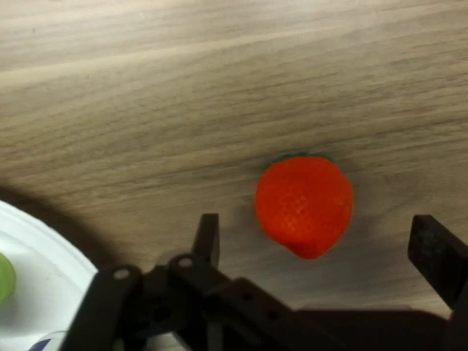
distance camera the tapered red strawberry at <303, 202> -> About 0.152 meters.
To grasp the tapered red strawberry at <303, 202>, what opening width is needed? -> I'd estimate 0.044 meters.
